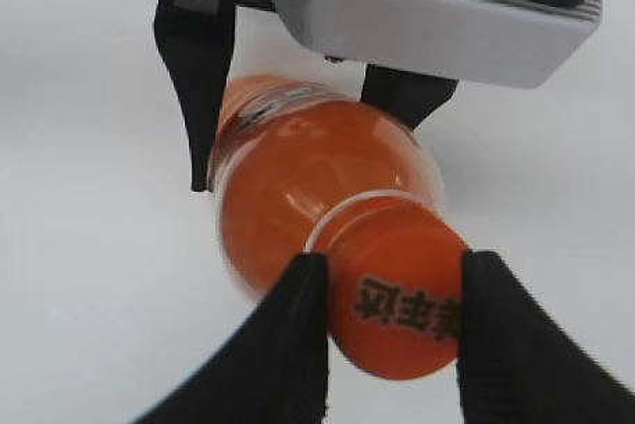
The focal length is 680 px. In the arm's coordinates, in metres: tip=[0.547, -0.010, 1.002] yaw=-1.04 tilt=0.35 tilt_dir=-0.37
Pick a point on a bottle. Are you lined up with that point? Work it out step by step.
Bottle: pixel (314, 173)
Spot straight below the gripper: (396, 307)
Gap right in the image ≈ -0.007 m
Gap up in the image ≈ 0.017 m
Image right, in the arm's axes = (cos(yaw), sin(yaw)) = (cos(-1.04), sin(-1.04)) = (0.506, -0.862)
Image up, in the arm's axes = (-sin(yaw), cos(yaw)) = (0.862, 0.506)
Move = gap right × image right + gap up × image up = -0.007 × (0.506, -0.862) + 0.017 × (0.862, 0.506) = (0.011, 0.015) m
Target = tip + move = (0.547, -0.010) + (0.011, 0.015) = (0.558, 0.005) m
Length of the move = √(0.011² + 0.015²) = 0.019 m
Lined up (within 0.02 m)? 0.019 < 0.02, so yes
